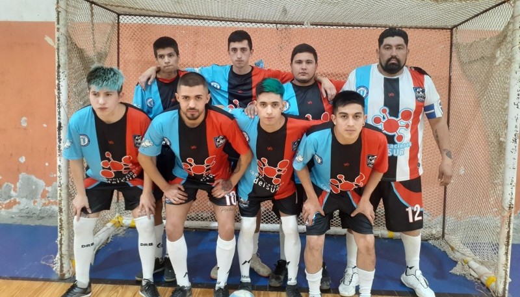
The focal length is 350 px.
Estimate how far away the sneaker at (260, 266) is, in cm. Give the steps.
Edge pixels: (251, 257), (268, 277)
True size parallel to the image plane ≈ 21.3 cm
Apparent size = √((268 - 251)² + (277 - 257)²) = 26 px
Depth = focal length × true size / apparent size = 350 × 21.3 / 26 = 286.7 cm
